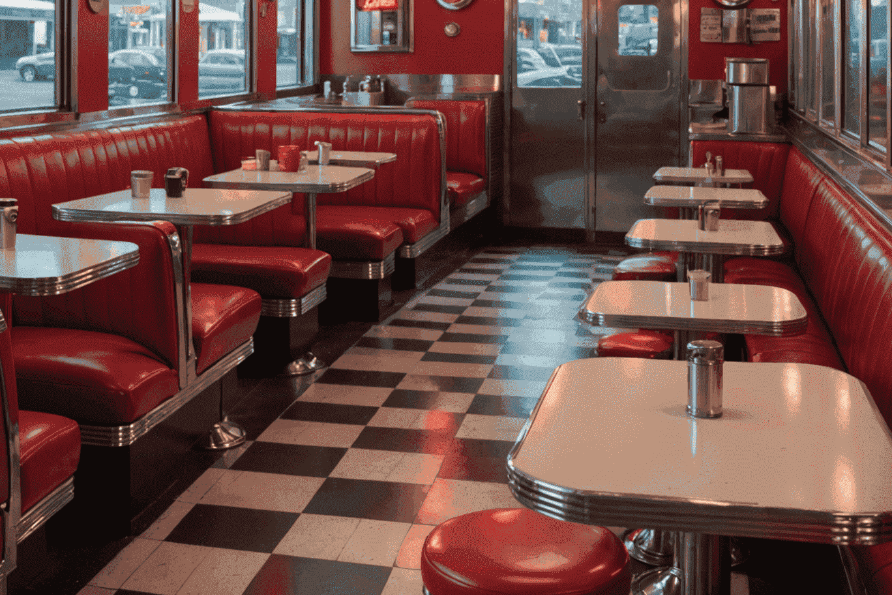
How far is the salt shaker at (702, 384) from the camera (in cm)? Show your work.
Edge pixels: (704, 340), (704, 417)
True size ≈ 15.0 cm
Size in the image = 417 − 340 = 77 px
Focal length ≈ 1000 px
Distance = focal length × true size / size in the image = 1000 × 15.0 / 77 = 194.8 cm
